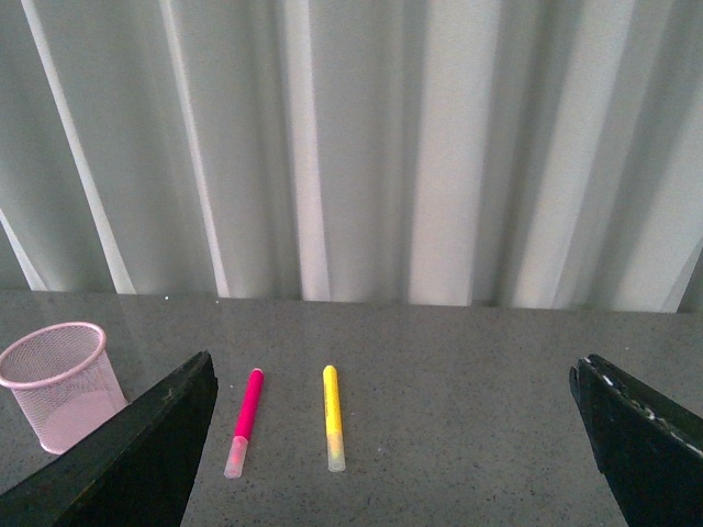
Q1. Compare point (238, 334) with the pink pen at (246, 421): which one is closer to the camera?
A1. The pink pen at (246, 421)

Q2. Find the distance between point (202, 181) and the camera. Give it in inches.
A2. 22.3 in

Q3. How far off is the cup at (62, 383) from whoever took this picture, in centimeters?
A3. 37.4 cm

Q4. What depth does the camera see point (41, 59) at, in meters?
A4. 0.530 m

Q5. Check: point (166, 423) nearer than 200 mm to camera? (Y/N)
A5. Y

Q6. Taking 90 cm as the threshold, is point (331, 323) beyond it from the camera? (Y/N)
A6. N

